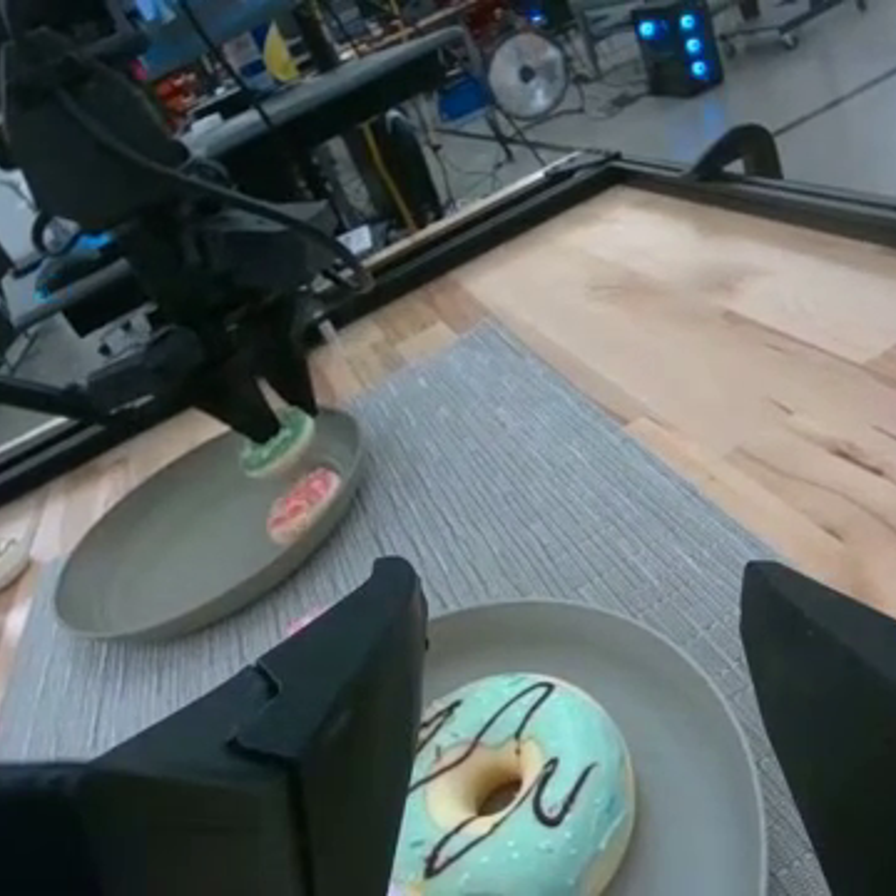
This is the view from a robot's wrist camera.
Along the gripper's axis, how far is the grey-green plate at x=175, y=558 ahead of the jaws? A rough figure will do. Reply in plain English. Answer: Approximately 33 centimeters.
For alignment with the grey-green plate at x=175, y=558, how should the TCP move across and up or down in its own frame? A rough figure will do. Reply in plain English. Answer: The gripper should go 21 centimeters left and 17 centimeters down.
